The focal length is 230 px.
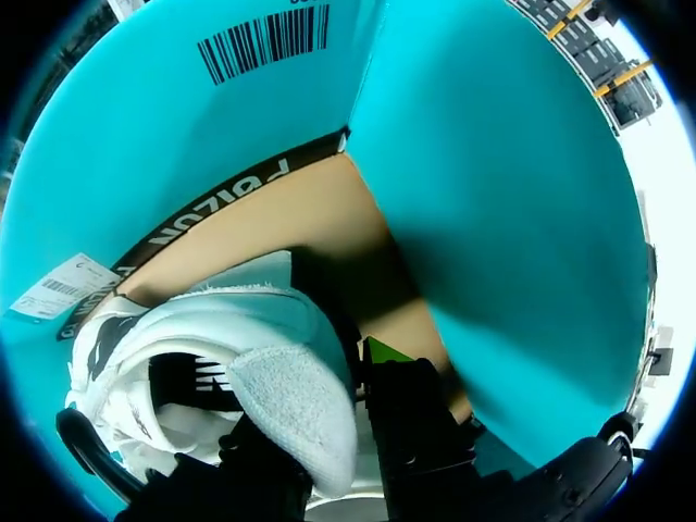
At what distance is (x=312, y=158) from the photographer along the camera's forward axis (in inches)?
5.92

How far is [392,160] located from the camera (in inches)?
4.27

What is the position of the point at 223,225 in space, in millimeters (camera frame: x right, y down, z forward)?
(-92, -23, 149)

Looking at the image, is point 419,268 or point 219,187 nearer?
point 219,187

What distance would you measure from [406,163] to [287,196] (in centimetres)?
9.1

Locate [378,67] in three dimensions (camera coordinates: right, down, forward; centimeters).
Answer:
(1.2, -7.8, 7.1)

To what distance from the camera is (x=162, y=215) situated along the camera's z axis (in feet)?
0.346

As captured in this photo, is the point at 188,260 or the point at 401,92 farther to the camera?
the point at 188,260

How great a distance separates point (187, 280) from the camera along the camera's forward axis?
0.471 feet

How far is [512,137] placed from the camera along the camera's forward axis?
0.140 ft

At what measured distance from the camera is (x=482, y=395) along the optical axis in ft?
0.426

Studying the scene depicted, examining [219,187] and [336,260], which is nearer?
[219,187]

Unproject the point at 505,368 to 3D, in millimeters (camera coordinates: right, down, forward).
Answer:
(82, 59, 91)

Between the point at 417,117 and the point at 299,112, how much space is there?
0.186ft

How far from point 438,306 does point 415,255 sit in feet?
0.125

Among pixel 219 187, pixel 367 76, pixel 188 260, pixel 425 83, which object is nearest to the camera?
pixel 425 83

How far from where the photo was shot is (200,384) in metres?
0.101

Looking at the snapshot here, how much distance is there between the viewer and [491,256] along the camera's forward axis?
75mm

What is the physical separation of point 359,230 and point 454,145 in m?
0.101

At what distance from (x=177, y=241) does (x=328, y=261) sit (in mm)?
122

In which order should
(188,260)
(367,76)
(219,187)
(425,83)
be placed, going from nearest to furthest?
(425,83), (367,76), (219,187), (188,260)

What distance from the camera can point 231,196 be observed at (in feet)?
0.459

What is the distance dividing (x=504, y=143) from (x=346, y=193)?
123 mm
